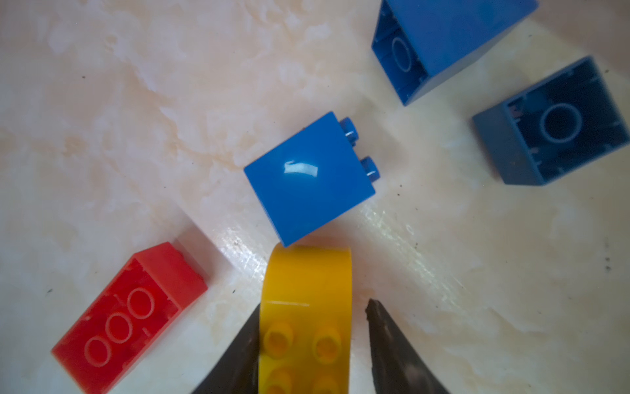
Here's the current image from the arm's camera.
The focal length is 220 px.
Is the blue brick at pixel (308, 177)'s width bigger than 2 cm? Yes
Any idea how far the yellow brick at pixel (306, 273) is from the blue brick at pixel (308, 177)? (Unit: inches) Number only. 1.3
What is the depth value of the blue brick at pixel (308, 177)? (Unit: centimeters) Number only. 8.1
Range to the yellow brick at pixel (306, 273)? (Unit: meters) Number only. 0.079
